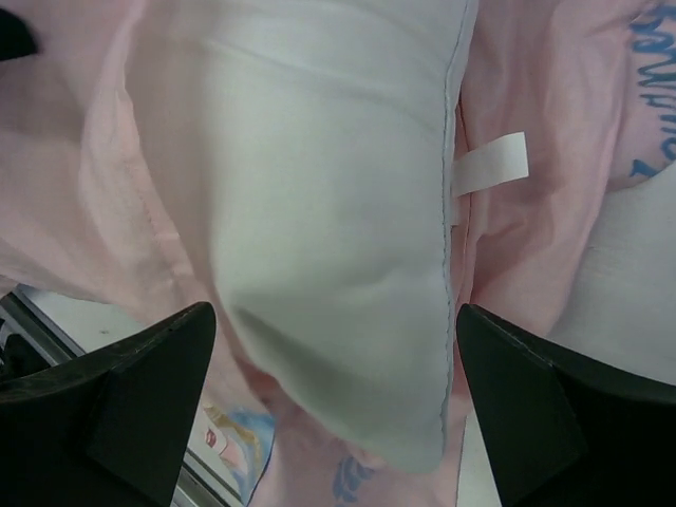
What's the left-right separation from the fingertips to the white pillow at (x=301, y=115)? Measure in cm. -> Left by 1.0 cm
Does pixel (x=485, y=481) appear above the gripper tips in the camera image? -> No
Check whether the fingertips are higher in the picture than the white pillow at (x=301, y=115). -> No
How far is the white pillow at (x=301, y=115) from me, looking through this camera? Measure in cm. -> 15.6 cm
